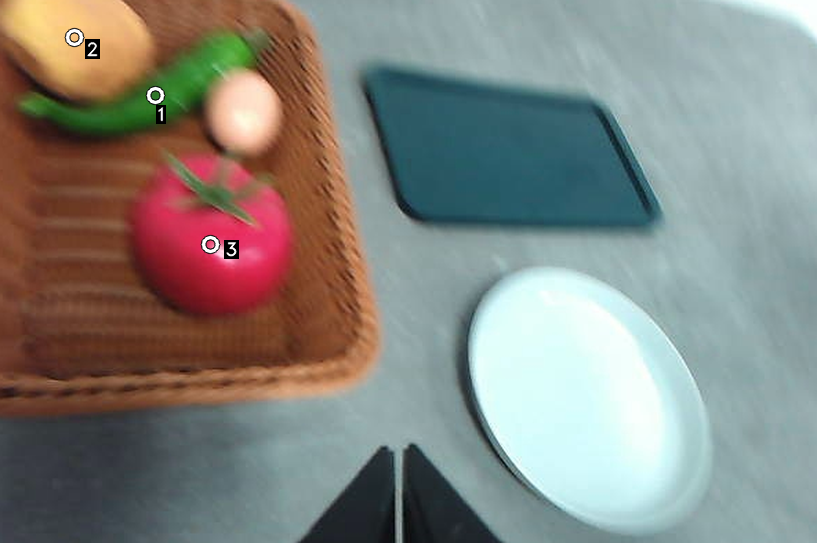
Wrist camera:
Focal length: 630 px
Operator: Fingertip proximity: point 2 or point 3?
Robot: point 3
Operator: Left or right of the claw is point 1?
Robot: left
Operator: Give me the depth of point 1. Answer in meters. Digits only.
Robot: 0.379
